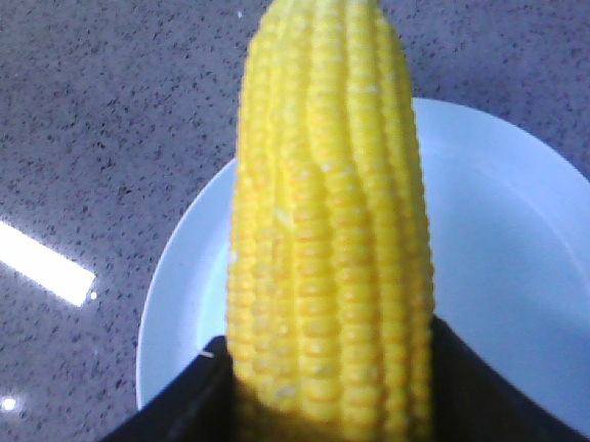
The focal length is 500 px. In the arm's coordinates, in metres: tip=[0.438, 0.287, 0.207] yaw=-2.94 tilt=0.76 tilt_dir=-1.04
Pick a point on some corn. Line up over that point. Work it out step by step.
Corn: at (328, 235)
Going straight down, the gripper lands at: (337, 371)
Error right in the image ≈ 0.008 m
Error up in the image ≈ 0.021 m
Image right, in the arm's axes = (cos(yaw), sin(yaw)) = (cos(-2.94), sin(-2.94)) = (-0.980, -0.200)
Image up, in the arm's axes = (-sin(yaw), cos(yaw)) = (0.200, -0.980)
Move = error right × image right + error up × image up = 0.008 × (-0.980, -0.200) + 0.021 × (0.200, -0.980) = (-0.004, -0.022) m
New position = tip + move = (0.438, 0.287) + (-0.004, -0.022) = (0.434, 0.265) m
Distance to move = √((-0.004)² + (-0.022)²) = 0.022 m
Lined up to begin with (within 0.02 m)? 0.022 ≥ 0.02, so no
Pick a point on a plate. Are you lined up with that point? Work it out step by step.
Plate: at (533, 277)
Going straight down, the gripper lands at: (337, 371)
Error right in the image ≈ 0.050 m
Error up in the image ≈ 0.037 m
Image right, in the arm's axes = (cos(yaw), sin(yaw)) = (cos(-2.94), sin(-2.94)) = (-0.980, -0.200)
Image up, in the arm's axes = (-sin(yaw), cos(yaw)) = (0.200, -0.980)
Move = error right × image right + error up × image up = 0.050 × (-0.980, -0.200) + 0.037 × (0.200, -0.980) = (-0.042, -0.046) m
New position = tip + move = (0.438, 0.287) + (-0.042, -0.046) = (0.396, 0.241) m
Distance to move = √((-0.042)² + (-0.046)²) = 0.062 m
Lined up (within 0.02 m)? 0.062 ≥ 0.02, so no
